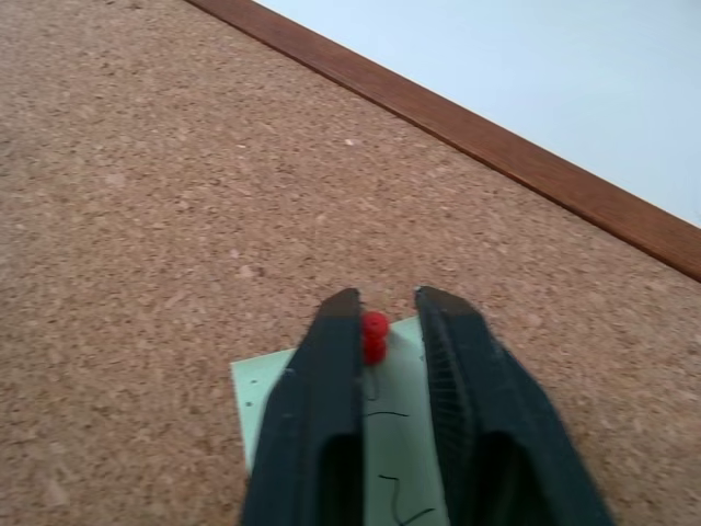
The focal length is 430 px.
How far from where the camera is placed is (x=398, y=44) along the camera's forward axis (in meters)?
0.183

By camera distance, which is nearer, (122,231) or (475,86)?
(122,231)

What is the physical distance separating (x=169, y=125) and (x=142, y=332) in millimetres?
75

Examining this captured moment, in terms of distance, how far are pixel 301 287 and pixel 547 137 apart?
0.107 m

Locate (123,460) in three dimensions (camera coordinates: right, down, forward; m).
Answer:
(-0.046, 0.041, 0.089)

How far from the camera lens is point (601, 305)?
114 mm

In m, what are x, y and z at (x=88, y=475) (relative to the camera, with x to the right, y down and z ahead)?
(-0.053, 0.043, 0.087)

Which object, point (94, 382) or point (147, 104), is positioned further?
point (147, 104)

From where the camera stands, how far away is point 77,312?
106 millimetres

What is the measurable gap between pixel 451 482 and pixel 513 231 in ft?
0.253

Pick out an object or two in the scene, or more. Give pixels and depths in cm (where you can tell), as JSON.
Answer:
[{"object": "pale-green note", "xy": [266, 386]}, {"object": "red pushpin", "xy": [374, 335], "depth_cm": 9.9}]

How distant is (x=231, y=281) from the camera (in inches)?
4.45

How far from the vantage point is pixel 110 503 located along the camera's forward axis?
3.34 inches

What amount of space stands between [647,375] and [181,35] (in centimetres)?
19.5

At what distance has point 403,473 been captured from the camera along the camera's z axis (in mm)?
90

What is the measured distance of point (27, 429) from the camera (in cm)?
9.2

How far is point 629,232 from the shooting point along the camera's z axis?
0.126 m

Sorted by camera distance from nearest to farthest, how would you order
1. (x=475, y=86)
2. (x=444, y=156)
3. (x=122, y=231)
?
(x=122, y=231), (x=444, y=156), (x=475, y=86)
